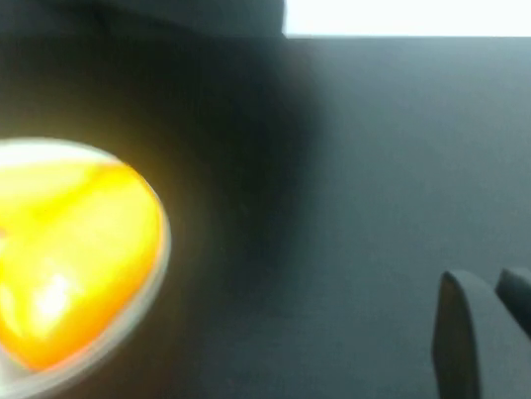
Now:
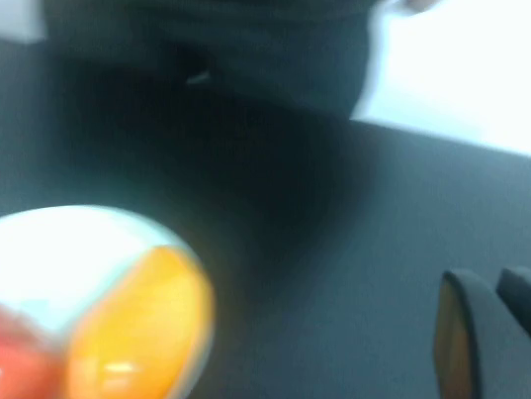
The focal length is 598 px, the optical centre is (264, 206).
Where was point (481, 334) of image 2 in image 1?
on the gripper
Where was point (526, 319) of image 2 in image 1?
on the gripper
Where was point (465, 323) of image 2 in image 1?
on the gripper
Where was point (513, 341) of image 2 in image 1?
on the gripper
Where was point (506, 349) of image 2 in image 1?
on the gripper
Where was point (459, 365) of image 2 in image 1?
on the gripper
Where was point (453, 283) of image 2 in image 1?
on the gripper
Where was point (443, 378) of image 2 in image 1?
on the gripper
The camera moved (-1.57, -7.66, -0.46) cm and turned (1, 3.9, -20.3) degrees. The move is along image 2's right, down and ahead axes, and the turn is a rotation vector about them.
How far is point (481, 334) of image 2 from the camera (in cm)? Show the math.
Same point in image 1: it moves with the camera, so can't triangulate
Estimated depth ≈ 9.1 cm
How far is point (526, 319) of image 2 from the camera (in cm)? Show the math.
Same point in image 1: it moves with the camera, so can't triangulate
Estimated depth ≈ 9.6 cm
